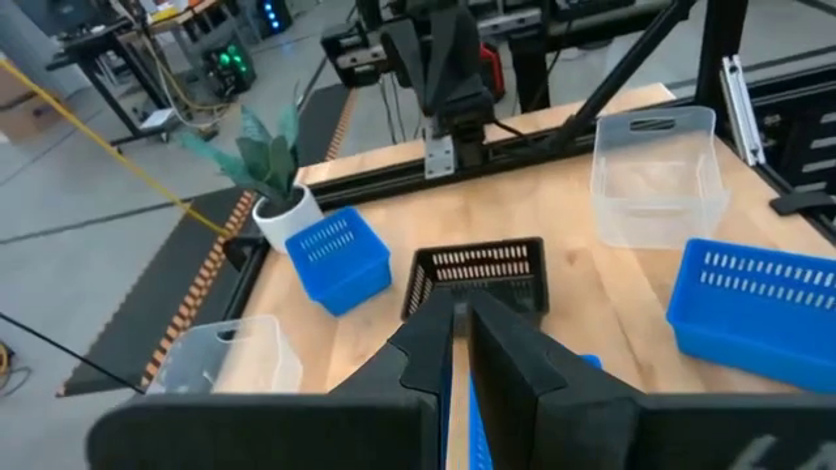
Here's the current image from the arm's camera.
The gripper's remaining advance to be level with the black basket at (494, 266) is 38 cm.
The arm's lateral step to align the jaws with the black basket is 8 cm to the right.
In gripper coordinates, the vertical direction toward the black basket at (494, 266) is down.
